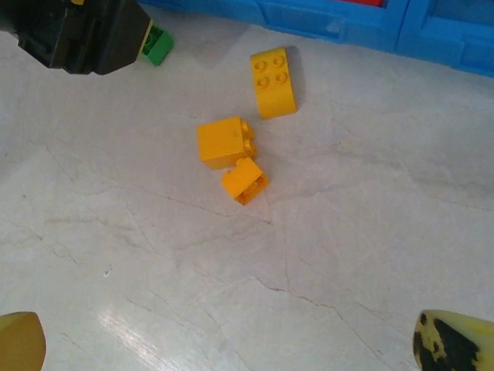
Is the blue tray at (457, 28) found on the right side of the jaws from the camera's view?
yes
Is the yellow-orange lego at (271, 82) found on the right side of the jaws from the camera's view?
yes
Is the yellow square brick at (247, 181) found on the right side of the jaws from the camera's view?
yes
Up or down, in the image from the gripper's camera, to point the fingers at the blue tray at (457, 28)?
up
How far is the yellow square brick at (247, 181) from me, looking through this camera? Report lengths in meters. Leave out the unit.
0.29
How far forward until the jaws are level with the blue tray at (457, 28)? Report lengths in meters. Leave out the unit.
0.20
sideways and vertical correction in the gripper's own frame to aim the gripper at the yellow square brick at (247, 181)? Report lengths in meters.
right: 0.02; down: 0.05
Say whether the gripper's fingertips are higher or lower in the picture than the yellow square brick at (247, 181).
lower
